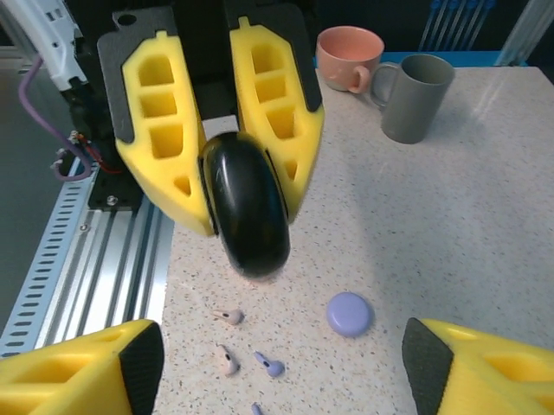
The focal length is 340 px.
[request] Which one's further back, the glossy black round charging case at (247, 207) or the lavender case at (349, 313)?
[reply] the lavender case
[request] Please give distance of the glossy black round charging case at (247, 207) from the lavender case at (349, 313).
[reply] 12.4 in
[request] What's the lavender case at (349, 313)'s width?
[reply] 2.0 in
